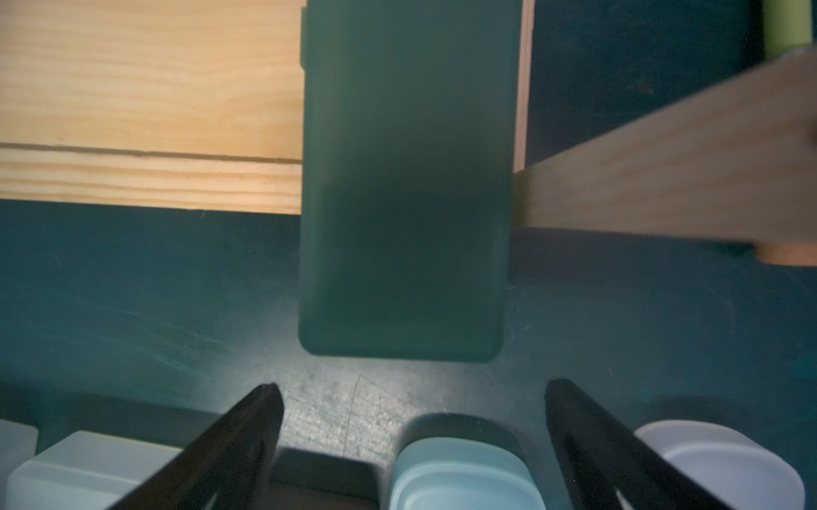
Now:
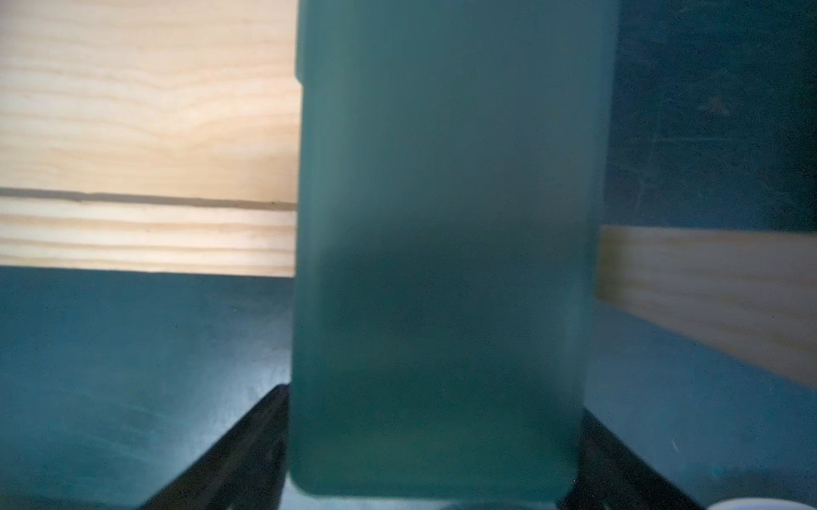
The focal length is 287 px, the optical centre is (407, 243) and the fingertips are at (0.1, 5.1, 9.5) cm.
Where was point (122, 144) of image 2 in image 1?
[170, 116]
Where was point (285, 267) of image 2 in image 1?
[288, 206]
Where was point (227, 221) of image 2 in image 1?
[245, 171]
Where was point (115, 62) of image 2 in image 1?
[167, 55]
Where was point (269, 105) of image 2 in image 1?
[278, 86]
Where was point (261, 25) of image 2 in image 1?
[273, 26]
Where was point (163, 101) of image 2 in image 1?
[200, 83]
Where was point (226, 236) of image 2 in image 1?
[245, 183]
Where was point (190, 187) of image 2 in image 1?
[218, 147]
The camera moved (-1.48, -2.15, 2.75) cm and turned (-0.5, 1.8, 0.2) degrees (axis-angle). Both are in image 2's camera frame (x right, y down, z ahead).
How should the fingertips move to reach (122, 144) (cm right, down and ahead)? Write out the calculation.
Same point in image 1: (170, 116)
Lens distortion: small, but non-square pixels can throw off triangulation
Depth: about 8.9 cm
Right of the camera: about -8.9 cm
Down from the camera: about -2.9 cm
From the fingertips = (right, down, depth) - fingertips = (-8.9, -2.9, 8.9) - (0.1, 5.1, 9.5) = (-9.0, -8.0, -0.6) cm
If I closed now, would that point be between the fingertips? no
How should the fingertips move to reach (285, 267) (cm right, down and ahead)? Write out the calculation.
Same point in image 1: (288, 206)
Lens distortion: small, but non-square pixels can throw off triangulation
Depth: about 8.5 cm
Right of the camera = (x - centre x) * depth / focal length = (285 - 407) * 8.5 / 287 = -3.6 cm
Down from the camera = (y - centre y) * depth / focal length = (267 - 243) * 8.5 / 287 = 0.7 cm
From the fingertips = (right, down, depth) - fingertips = (-3.6, 0.7, 8.5) - (0.1, 5.1, 9.5) = (-3.7, -4.4, -1.0) cm
If I closed now, would that point be between the fingertips? no
